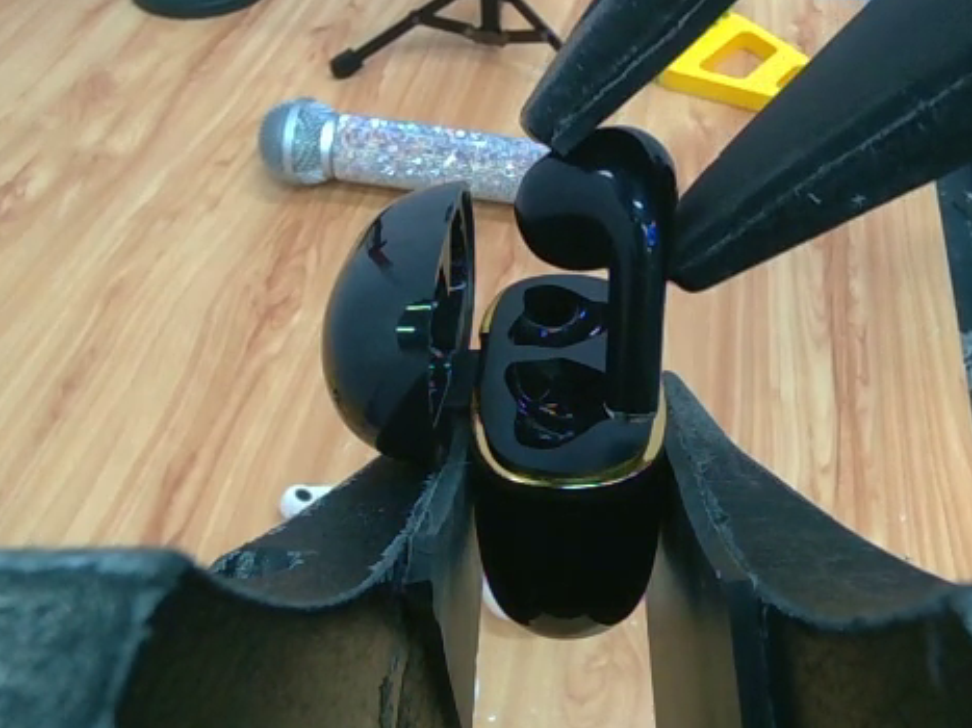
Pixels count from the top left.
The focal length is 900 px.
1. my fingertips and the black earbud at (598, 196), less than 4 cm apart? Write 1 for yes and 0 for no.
0
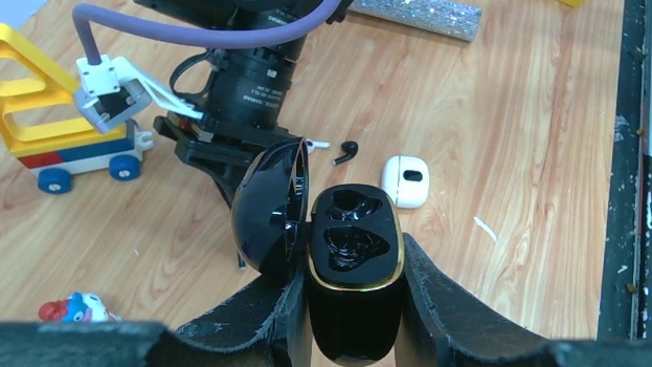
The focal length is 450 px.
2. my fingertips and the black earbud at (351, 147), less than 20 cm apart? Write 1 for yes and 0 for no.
0
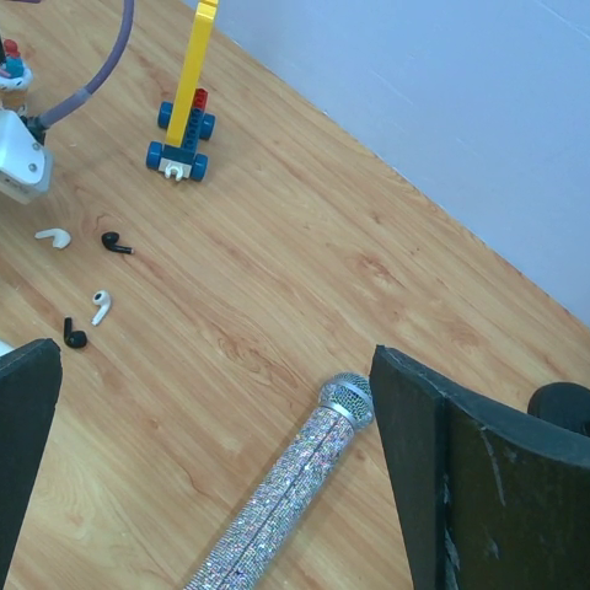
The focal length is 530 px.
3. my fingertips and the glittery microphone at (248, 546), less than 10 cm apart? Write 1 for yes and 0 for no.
0
